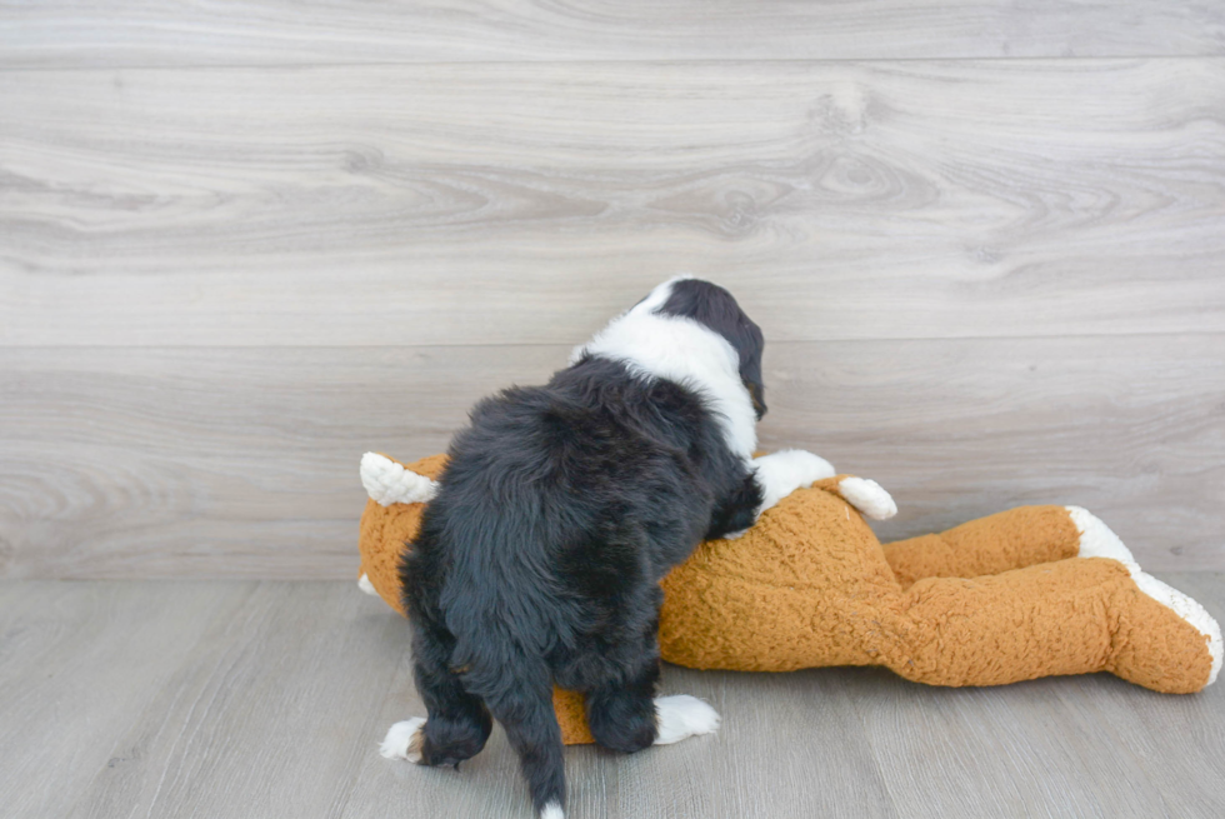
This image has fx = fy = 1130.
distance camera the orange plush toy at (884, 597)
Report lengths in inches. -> 30.9 in
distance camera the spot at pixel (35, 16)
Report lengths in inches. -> 34.7 in
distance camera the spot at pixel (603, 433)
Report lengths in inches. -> 27.7 in
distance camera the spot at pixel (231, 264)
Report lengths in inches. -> 35.9 in
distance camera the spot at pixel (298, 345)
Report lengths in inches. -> 36.4 in
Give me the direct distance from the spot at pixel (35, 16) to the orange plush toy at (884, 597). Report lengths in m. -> 0.780 m
